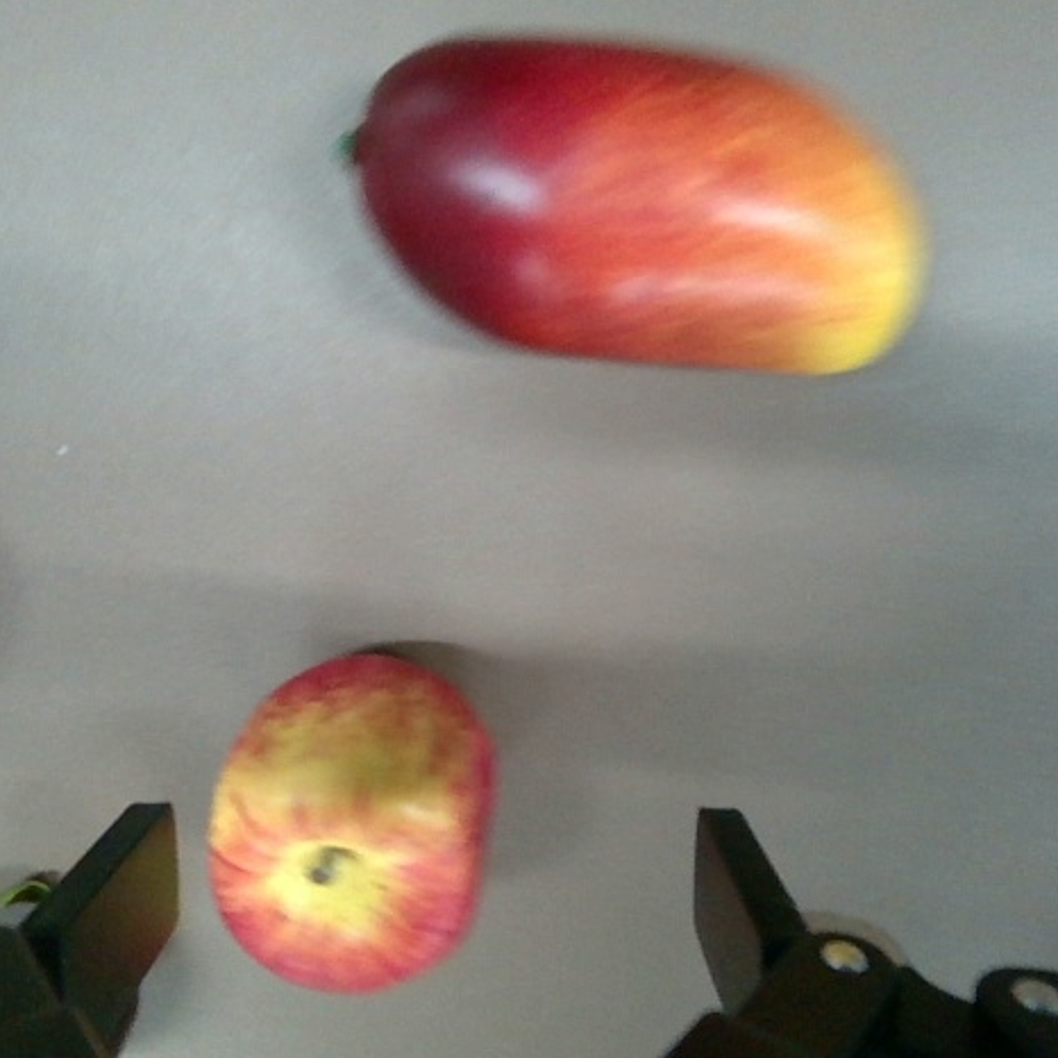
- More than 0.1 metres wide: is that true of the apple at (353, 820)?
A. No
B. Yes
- A
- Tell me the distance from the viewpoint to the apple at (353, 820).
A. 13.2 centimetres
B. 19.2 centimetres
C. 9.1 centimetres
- B
